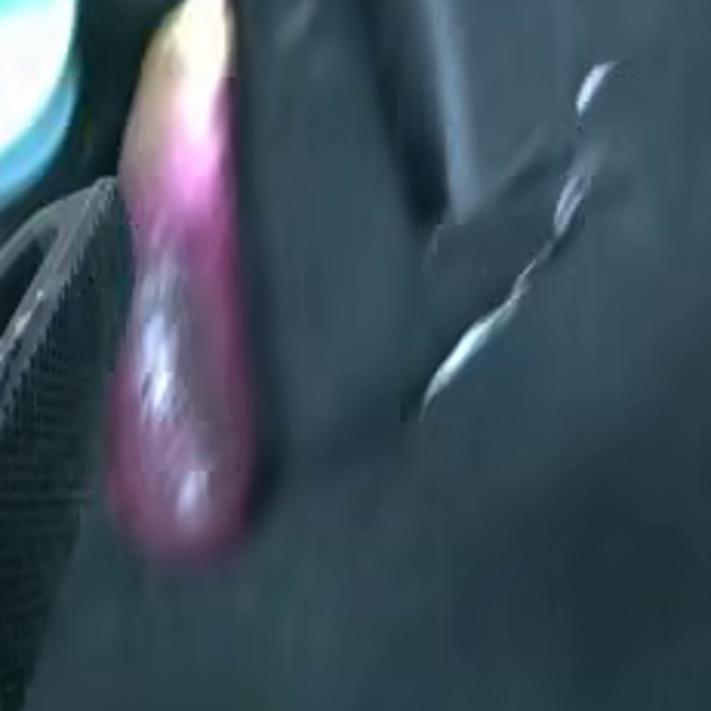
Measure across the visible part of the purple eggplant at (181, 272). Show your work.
Real span ≈ 15.9 cm
Endpoints: (181, 4), (181, 558)
Span in the image = 558 − 4 = 554 px
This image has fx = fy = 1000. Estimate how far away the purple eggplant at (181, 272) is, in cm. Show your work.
Distance = focal length × real span / span in the image = 1000 × 15.9 / 554 = 28.7 cm
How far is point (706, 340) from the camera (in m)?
0.36
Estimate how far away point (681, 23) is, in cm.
36.8
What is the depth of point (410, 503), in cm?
32.0
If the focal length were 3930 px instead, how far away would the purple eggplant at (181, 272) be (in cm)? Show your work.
Distance = focal length × real span / span in the image = 3930 × 15.9 / 554 = 112.8 cm
